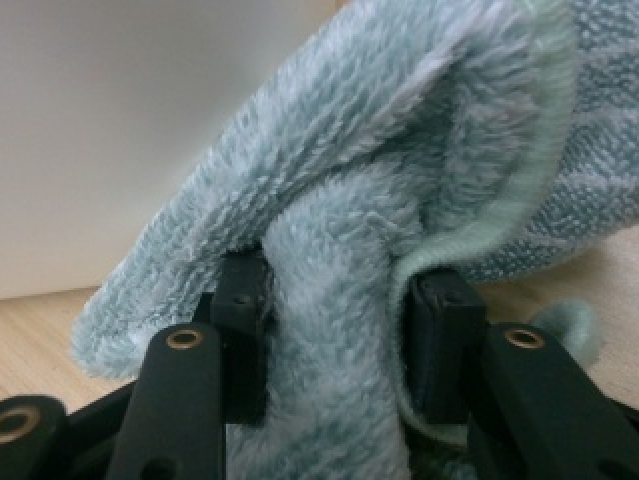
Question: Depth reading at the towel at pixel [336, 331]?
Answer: 7.6 centimetres

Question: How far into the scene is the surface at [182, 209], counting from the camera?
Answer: 8.8 centimetres

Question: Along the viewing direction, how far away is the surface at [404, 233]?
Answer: 8.5 centimetres

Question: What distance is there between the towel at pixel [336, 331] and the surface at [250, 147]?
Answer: 3.7 centimetres

